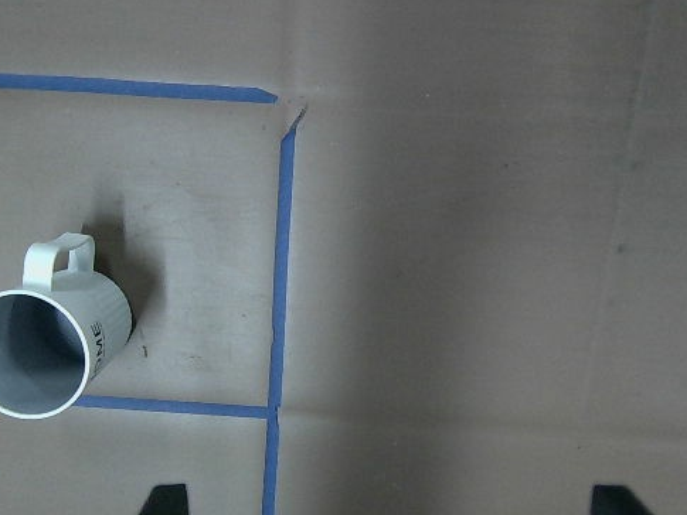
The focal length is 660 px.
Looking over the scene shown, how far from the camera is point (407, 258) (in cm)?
48.7

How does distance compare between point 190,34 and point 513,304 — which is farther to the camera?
point 513,304

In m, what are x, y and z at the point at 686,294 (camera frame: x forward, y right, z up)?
(0.492, 0.252, -0.028)

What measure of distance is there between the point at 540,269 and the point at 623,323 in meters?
0.077

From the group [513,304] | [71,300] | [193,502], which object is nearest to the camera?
[71,300]

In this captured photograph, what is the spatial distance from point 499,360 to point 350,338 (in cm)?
11.4

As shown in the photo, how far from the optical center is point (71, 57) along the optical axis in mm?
457

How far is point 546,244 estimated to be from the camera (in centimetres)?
48.4

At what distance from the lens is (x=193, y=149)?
0.471 meters

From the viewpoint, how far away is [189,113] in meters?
0.466

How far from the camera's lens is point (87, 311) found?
426 millimetres

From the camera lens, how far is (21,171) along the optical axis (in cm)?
47.6

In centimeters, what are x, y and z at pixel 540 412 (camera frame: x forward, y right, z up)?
(51.2, 15.3, -12.0)

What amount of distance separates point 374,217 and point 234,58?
14.6 cm

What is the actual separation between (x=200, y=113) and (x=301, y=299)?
0.496 ft

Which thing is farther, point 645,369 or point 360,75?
point 645,369

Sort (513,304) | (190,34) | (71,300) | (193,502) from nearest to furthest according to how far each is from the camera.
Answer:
(71,300)
(190,34)
(513,304)
(193,502)

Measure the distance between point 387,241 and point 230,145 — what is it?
5.18 inches

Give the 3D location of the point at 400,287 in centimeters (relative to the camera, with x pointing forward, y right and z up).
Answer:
(49.2, 4.2, -2.3)

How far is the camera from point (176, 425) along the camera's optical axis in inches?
20.40

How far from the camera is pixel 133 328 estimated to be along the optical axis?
50.3 cm

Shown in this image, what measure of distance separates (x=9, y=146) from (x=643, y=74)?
44.5 cm

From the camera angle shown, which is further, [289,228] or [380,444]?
[380,444]
